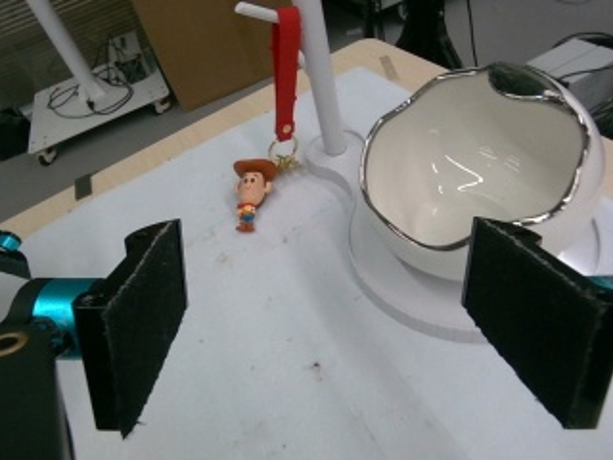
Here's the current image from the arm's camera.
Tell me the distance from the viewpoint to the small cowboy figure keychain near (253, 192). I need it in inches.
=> 14.6 inches
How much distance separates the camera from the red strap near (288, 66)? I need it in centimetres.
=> 31.5 centimetres
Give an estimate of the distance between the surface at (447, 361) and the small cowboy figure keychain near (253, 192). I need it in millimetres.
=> 207 millimetres
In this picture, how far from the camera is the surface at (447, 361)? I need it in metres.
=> 0.258 metres
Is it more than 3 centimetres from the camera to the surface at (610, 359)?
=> Yes
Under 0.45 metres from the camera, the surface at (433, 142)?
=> Yes
